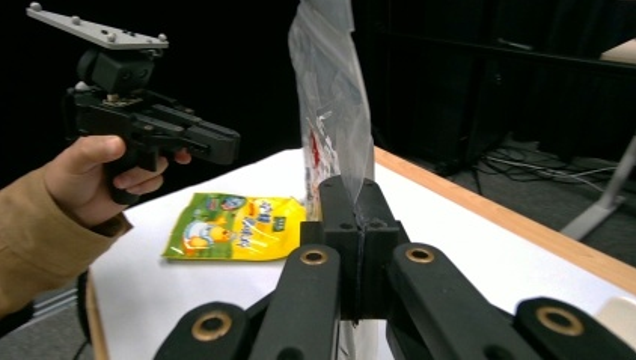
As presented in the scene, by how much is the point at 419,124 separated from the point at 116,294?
5.208 feet

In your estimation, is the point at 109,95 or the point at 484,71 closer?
the point at 109,95

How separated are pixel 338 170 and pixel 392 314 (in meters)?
0.056

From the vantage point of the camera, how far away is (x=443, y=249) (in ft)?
1.484

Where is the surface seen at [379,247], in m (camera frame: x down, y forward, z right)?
(0.016, 0.080, 0.015)

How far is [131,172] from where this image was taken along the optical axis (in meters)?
0.306

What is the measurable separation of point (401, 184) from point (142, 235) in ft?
1.435

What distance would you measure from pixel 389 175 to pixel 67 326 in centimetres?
126.0

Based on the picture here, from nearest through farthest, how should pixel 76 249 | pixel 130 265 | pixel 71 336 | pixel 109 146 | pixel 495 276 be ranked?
pixel 109 146 → pixel 76 249 → pixel 495 276 → pixel 130 265 → pixel 71 336

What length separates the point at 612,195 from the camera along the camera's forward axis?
56.47 inches

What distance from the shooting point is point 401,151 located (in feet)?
5.991

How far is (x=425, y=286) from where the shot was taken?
0.061 m

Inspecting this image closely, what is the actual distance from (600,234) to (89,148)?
5.853ft

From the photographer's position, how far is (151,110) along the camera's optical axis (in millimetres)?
294

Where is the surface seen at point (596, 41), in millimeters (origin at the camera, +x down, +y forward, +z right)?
(-686, 1610, 1375)

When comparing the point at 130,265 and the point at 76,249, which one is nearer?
the point at 76,249

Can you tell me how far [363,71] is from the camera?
150.2 centimetres

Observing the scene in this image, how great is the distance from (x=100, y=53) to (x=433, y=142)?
1.679 metres

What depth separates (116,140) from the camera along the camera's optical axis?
26.5cm

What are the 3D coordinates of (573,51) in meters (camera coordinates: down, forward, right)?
(-0.666, 1.688, 1.327)

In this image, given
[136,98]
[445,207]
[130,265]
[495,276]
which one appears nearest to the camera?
[136,98]

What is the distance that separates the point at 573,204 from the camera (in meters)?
1.566

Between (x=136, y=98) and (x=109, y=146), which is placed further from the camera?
(x=136, y=98)
